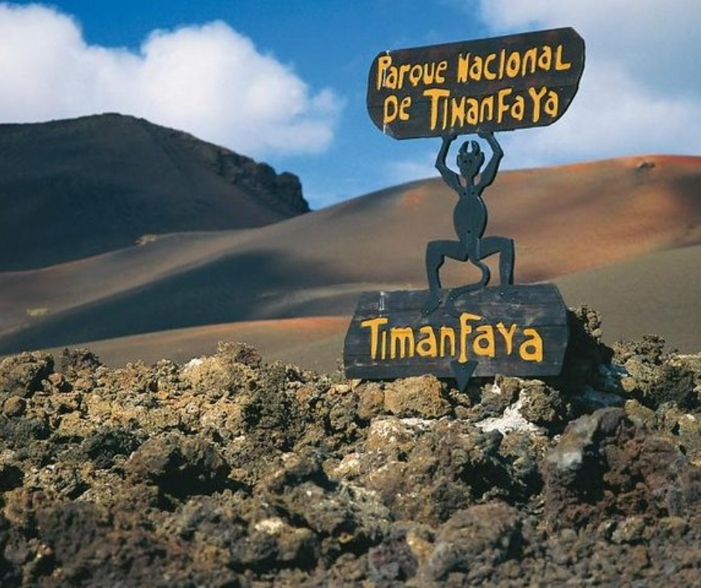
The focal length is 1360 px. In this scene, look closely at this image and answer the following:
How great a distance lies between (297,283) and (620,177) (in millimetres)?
15404

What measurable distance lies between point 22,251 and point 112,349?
1923 inches

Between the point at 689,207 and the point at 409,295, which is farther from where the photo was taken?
the point at 689,207

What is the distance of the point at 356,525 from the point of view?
5.38 metres

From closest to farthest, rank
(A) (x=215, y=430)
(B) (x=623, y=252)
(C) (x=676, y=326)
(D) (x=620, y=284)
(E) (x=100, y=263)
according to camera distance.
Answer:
(A) (x=215, y=430) → (C) (x=676, y=326) → (D) (x=620, y=284) → (B) (x=623, y=252) → (E) (x=100, y=263)

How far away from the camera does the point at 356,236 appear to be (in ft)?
181

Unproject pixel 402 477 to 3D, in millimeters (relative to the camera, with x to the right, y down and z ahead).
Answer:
(234, 829, 6133)

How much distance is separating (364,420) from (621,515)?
2263 millimetres

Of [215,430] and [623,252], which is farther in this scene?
[623,252]

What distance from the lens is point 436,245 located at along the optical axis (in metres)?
8.75

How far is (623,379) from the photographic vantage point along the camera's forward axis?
8461mm

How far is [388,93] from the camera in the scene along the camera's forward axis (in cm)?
914

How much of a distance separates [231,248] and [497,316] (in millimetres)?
48554

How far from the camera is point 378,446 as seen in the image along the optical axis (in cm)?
682

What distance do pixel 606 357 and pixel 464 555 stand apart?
12.9ft

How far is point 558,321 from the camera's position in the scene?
795 cm

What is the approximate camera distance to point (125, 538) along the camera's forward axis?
4.95m

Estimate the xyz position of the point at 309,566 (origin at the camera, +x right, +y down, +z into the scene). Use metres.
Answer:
(-0.16, 1.04, 5.19)

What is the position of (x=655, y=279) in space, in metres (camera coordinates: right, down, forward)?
(5.82, -0.28, 25.91)

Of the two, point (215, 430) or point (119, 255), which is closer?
point (215, 430)

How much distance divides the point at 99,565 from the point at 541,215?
4967cm

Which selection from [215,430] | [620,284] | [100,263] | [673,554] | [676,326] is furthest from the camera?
[100,263]

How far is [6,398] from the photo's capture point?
310 inches
